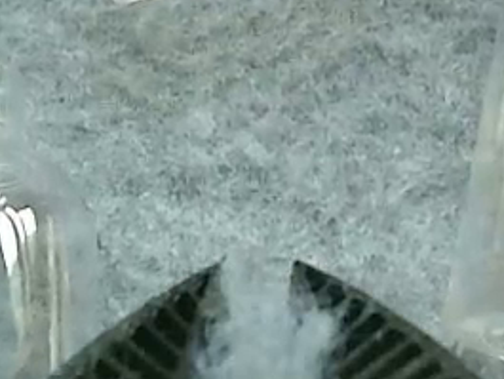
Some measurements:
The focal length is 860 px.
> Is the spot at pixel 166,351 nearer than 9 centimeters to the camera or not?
No.
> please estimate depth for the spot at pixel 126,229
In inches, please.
Approx. 6.9 inches.
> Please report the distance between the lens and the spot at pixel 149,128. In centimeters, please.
Approx. 18.3 centimeters.
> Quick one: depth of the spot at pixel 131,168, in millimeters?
Approx. 180 millimeters.
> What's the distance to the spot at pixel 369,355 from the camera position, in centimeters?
Approx. 10.0 centimeters.
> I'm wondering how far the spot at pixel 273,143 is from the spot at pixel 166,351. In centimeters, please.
Approx. 7.6 centimeters.
